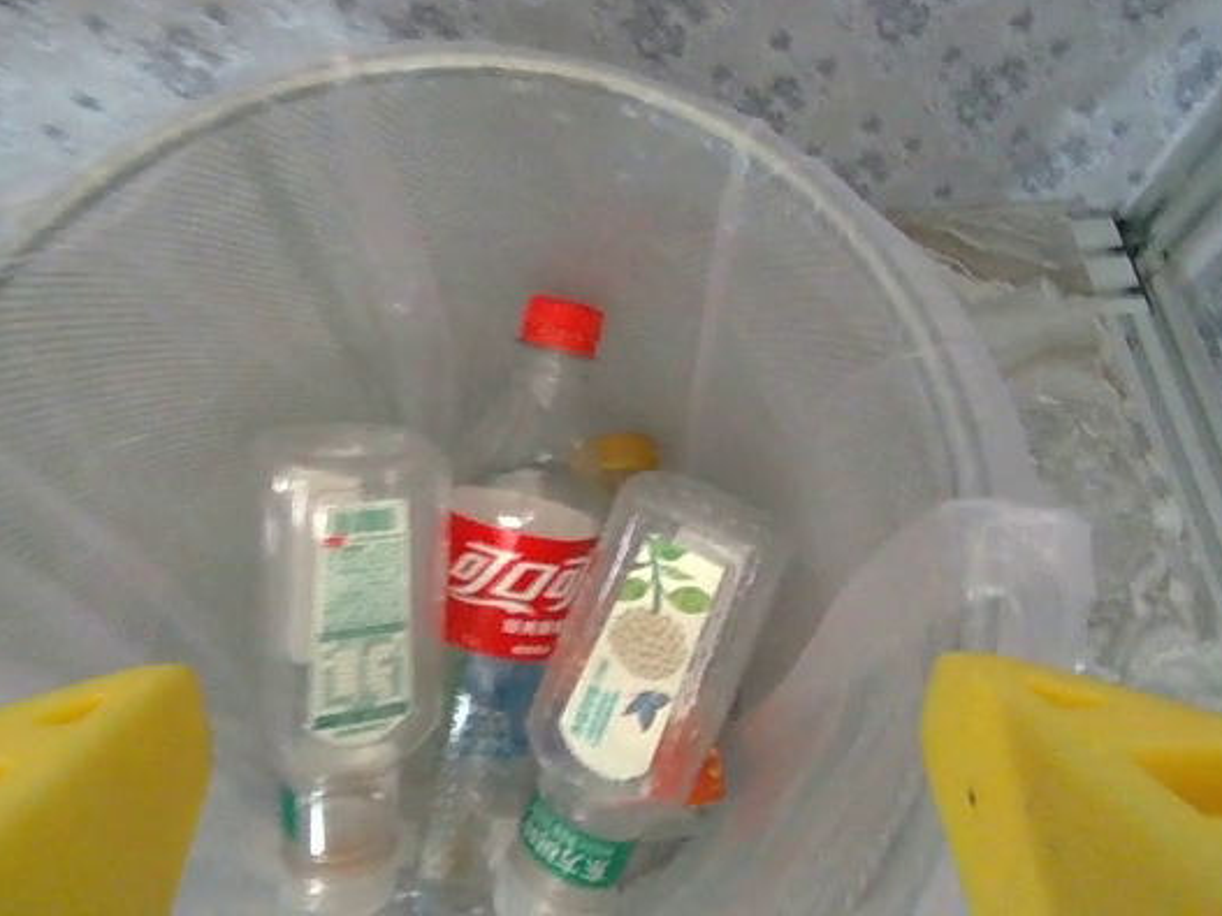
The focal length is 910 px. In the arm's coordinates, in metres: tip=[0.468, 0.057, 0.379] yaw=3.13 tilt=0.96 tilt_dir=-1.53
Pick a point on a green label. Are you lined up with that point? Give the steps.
Green label: pixel (585, 859)
Going straight down, the gripper lands at: (614, 818)
Error right in the image: about -0.010 m
Error up in the image: about -0.011 m
Image right, in the arm's axes = (cos(yaw), sin(yaw)) = (cos(3.13), sin(3.13)) = (-1.000, 0.012)
Image up, in the arm's axes = (-sin(yaw), cos(yaw)) = (-0.012, -1.000)
Move = error right * image right + error up * image up = -0.010 * (-1.000, 0.012) + (-0.011) * (-0.012, -1.000) = (0.010, 0.011) m
New position = tip + move = (0.468, 0.057) + (0.010, 0.011) = (0.478, 0.068) m
Distance to move = sqrt(0.010^2 + 0.011^2) = 0.015 m
Lined up (within 0.02 m)? 0.015 < 0.02, so yes
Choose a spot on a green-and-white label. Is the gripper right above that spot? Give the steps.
Green-and-white label: pixel (362, 555)
Going straight down, the gripper lands at: (614, 818)
Error right in the image: about -0.072 m
Error up in the image: about 0.070 m
Image right, in the arm's axes = (cos(yaw), sin(yaw)) = (cos(3.13), sin(3.13)) = (-1.000, 0.012)
Image up, in the arm's axes = (-sin(yaw), cos(yaw)) = (-0.012, -1.000)
Move = error right * image right + error up * image up = -0.072 * (-1.000, 0.012) + 0.070 * (-0.012, -1.000) = (0.071, -0.071) m
New position = tip + move = (0.468, 0.057) + (0.071, -0.071) = (0.539, -0.014) m
Distance to move = sqrt(0.071^2 + (-0.071)^2) = 0.100 m
Lined up (within 0.02 m)? 0.100 >= 0.02, so no
